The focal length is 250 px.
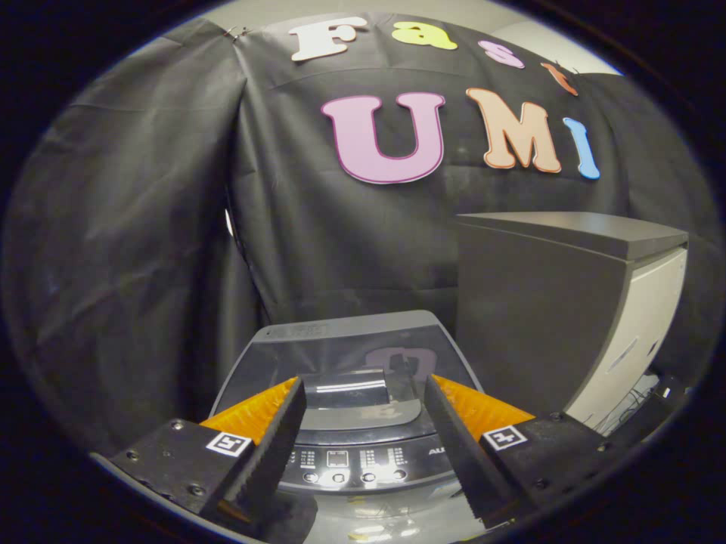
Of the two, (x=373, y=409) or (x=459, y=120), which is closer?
(x=373, y=409)

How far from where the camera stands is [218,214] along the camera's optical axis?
18.59 inches

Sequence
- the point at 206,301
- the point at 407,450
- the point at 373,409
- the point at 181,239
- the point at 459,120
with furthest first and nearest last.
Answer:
1. the point at 459,120
2. the point at 206,301
3. the point at 181,239
4. the point at 373,409
5. the point at 407,450

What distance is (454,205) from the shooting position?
0.57 m

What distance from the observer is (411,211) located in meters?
0.58

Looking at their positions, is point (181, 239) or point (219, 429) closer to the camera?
point (219, 429)

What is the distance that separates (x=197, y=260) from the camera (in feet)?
1.25

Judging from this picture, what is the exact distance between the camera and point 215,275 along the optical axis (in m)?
0.46

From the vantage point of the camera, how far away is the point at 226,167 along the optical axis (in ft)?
1.54

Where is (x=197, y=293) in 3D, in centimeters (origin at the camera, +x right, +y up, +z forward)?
(-30.3, -4.1, 38.0)

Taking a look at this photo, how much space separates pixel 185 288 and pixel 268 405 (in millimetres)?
354

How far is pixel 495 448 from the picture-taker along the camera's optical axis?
0.05 metres

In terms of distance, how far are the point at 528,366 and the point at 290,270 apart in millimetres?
547

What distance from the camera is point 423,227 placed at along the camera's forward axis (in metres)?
0.59

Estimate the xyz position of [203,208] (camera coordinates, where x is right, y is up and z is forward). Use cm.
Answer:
(-31.1, 14.6, 39.7)

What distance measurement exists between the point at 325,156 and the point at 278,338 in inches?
18.96

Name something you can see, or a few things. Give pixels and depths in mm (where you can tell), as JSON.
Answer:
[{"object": "tall grey cabinet", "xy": [544, 303], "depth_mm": 192}, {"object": "small grey top-loading washing machine", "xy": [352, 445]}]

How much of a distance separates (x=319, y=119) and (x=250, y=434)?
2.216 ft
